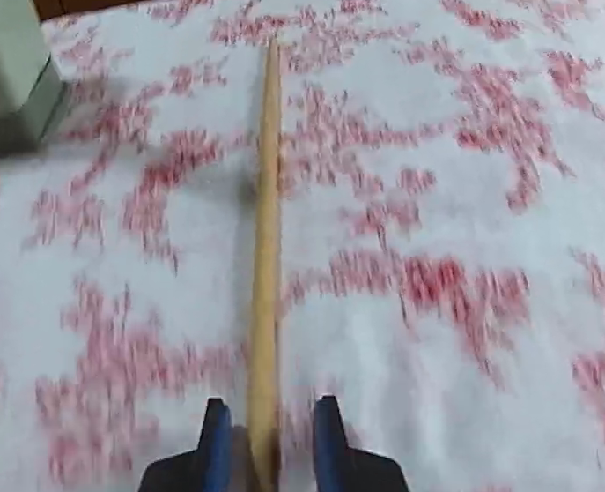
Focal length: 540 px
Question: Depth of point column 293, row 257 from the viewer?
Answer: 0.167 m.

Question: Say how far point column 206, row 13 is from point column 414, row 275.
Answer: 0.211 m.

Question: Report the depth value at point column 111, row 337.
Answer: 0.150 m.

Question: Could you work out the distance between point column 293, row 257 and point column 14, row 486?
Answer: 0.106 m.

Question: How far is point column 229, row 128 located from point column 302, row 10?
Answer: 0.113 m.

Question: Depth to point column 14, row 486, please.
Answer: 0.120 m.

